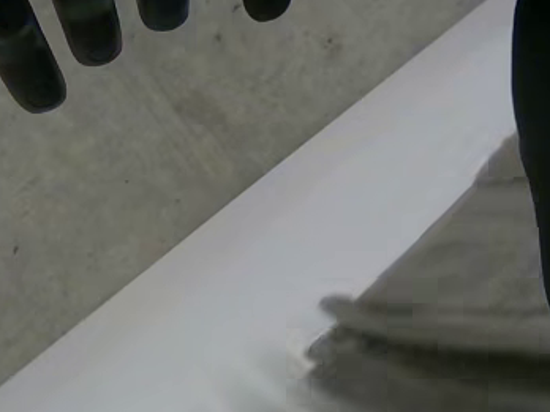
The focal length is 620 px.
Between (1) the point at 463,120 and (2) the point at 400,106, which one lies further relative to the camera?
(2) the point at 400,106

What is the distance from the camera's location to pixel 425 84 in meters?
0.62

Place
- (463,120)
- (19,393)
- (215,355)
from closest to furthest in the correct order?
(215,355), (463,120), (19,393)

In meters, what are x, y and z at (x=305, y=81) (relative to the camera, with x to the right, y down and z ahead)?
(0.036, -0.144, 0.735)

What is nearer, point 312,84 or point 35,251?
point 35,251

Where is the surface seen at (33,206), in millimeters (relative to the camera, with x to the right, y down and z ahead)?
(-242, 1, 630)

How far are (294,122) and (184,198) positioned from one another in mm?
158

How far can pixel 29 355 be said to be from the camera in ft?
2.07

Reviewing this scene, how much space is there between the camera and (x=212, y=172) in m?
0.70

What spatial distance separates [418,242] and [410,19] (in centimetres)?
52.8

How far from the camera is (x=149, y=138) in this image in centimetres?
67.1

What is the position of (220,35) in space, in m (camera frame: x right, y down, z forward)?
(-0.059, -0.185, 0.696)

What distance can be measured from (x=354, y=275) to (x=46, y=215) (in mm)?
404

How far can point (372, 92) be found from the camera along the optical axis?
29.41 inches

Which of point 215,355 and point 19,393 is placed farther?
point 19,393

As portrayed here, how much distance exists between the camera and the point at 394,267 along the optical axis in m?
0.32

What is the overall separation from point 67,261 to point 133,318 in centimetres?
15.4

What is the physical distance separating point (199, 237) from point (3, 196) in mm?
196

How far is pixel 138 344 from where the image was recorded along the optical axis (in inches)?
18.02

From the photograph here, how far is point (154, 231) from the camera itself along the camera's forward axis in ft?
2.22

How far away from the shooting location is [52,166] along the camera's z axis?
0.64 metres

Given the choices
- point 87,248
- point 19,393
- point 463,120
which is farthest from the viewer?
point 87,248

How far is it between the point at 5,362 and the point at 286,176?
34.4 cm
